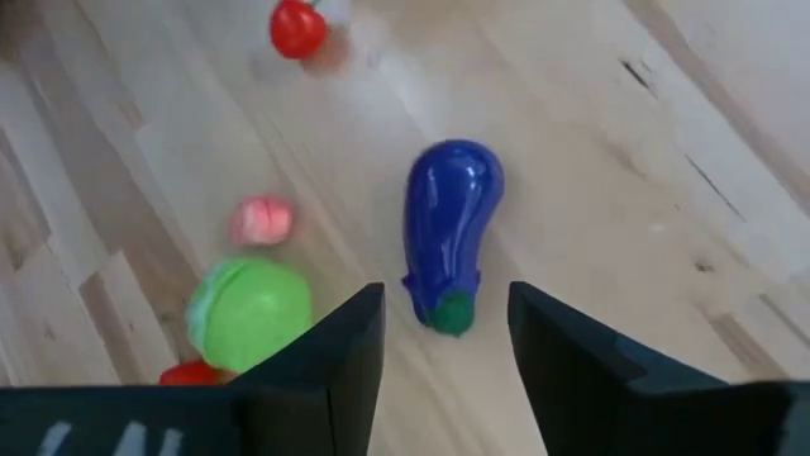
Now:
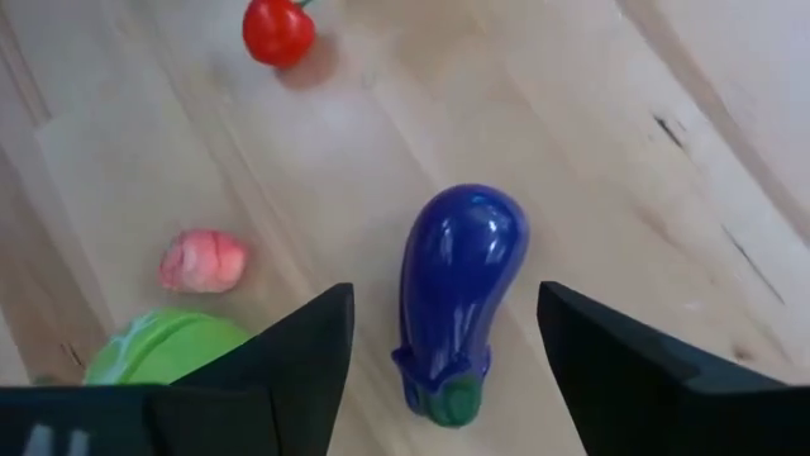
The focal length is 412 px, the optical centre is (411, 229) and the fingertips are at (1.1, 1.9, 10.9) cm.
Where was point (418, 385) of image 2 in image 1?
[422, 303]
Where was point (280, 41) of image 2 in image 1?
[298, 39]
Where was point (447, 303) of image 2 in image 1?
[437, 235]
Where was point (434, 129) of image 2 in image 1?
[429, 95]
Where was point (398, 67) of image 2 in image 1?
[397, 46]
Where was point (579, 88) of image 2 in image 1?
[552, 44]
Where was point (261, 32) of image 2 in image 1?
[283, 33]
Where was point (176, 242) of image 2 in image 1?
[238, 209]
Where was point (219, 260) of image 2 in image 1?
[270, 220]
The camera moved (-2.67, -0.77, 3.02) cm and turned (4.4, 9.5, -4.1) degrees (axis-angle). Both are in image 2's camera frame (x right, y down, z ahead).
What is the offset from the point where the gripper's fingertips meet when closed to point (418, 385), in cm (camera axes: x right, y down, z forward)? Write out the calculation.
Match in image 1: (422, 303)
Lens distortion: small
Corrected for the turn = (422, 303) rotated by (-4.4, -9.5, 4.1) degrees = (346, 335)
Disparity in x = 346 - 418 = -72 px
Pixels from centre = 346 - 411 = -65 px
Depth = (focal length * move right - pixels from centre * move ahead) / disparity = (412 * (-2.67) - (-65) * 3.02) / (-72) = (-1100.04 - (-196.3)) / (-72) = -903.74 / (-72) = 12.6 cm
Right of the camera = (x - centre x) * depth / focal length = (418 - 411) * 12.6 / 412 = 0.2 cm
Down from the camera = (y - centre y) * depth / focal length = (385 - 229) * 12.6 / 412 = 4.8 cm
From the fingertips = (right, down, depth) - fingertips = (0.2, 4.8, 12.6) - (1.1, 1.9, 10.9) = (-0.9, 2.9, 1.7) cm
Between the fingers? no
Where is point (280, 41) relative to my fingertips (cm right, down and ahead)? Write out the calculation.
Match in image 1: (298, 39)
Lens distortion: small
Corrected for the turn = (298, 39) rotated by (-4.4, -9.5, 4.1) degrees = (239, 56)
Disparity in x = 239 - 280 = -41 px
Pixels from centre = 239 - 411 = -172 px
Depth = (focal length * move right - pixels from centre * move ahead) / disparity = (412 * (-2.67) - (-172) * 3.02) / (-41) = (-1100.04 - (-519.44)) / (-41) = -580.6 / (-41) = 14.2 cm
Right of the camera = (x - centre x) * depth / focal length = (280 - 411) * 14.2 / 412 = -4.5 cm
Down from the camera = (y - centre y) * depth / focal length = (41 - 229) * 14.2 / 412 = -6.5 cm
From the fingertips = (right, down, depth) - fingertips = (-4.5, -6.5, 14.2) - (1.1, 1.9, 10.9) = (-5.6, -8.4, 3.3) cm
Between the fingers? no
